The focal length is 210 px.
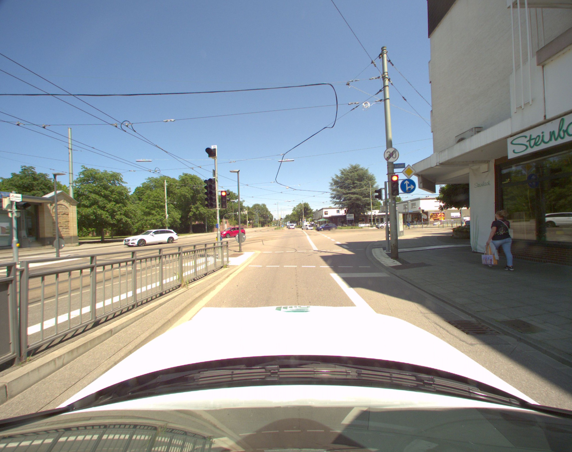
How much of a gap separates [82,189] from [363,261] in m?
31.9

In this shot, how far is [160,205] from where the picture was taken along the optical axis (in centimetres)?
3854

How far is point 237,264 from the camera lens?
27.5 ft

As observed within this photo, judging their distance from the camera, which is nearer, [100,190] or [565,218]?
[565,218]

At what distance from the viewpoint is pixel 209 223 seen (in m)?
57.6

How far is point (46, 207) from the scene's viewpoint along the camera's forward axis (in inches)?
756

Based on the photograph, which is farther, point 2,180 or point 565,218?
point 2,180

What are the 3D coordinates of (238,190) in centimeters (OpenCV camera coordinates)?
(-295, -190, 1216)

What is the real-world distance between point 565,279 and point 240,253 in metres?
11.1

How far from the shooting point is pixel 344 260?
896cm

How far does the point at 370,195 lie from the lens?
5954 centimetres

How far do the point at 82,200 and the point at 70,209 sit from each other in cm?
444

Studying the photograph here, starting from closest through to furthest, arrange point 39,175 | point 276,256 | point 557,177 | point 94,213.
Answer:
point 557,177
point 276,256
point 94,213
point 39,175

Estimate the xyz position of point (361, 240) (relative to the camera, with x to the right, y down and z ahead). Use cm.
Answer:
(597, 130, 1785)

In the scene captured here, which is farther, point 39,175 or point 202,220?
point 202,220

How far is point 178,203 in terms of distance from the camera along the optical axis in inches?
1904

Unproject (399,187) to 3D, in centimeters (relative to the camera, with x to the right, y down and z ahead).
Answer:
(434, -147, 850)

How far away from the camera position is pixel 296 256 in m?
10.2

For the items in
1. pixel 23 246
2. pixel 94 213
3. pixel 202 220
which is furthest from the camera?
pixel 202 220

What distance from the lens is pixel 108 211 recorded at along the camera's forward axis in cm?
2530

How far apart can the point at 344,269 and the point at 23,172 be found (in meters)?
40.4

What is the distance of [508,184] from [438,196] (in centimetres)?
1007

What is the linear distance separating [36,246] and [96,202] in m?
7.91
